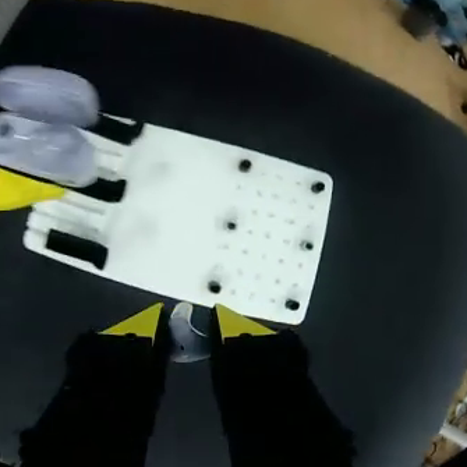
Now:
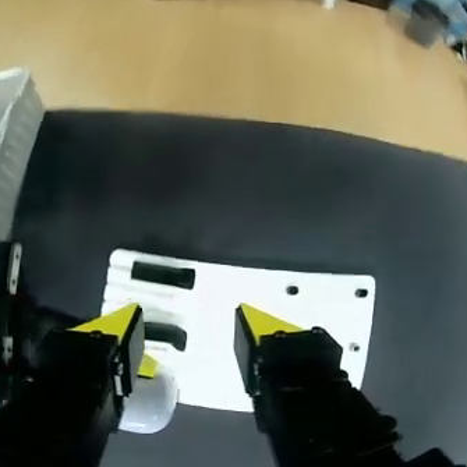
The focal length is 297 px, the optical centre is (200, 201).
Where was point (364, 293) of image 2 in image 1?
[321, 187]
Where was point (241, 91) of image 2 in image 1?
hidden
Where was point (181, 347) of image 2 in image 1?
[117, 199]
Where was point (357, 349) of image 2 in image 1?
[310, 247]
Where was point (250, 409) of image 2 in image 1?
[189, 296]
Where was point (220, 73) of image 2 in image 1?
hidden
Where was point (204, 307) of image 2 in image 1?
[153, 171]
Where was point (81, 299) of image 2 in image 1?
hidden
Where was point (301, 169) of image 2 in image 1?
[269, 65]
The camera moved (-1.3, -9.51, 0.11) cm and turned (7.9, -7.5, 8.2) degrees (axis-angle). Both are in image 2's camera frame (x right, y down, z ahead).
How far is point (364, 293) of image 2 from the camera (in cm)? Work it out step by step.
Same point in image 1: (321, 187)
Lens distortion: too large to triangulate
Depth: about 27.4 cm
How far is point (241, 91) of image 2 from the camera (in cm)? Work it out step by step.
Same point in image 1: hidden, so can't triangulate
Depth: about 124.7 cm
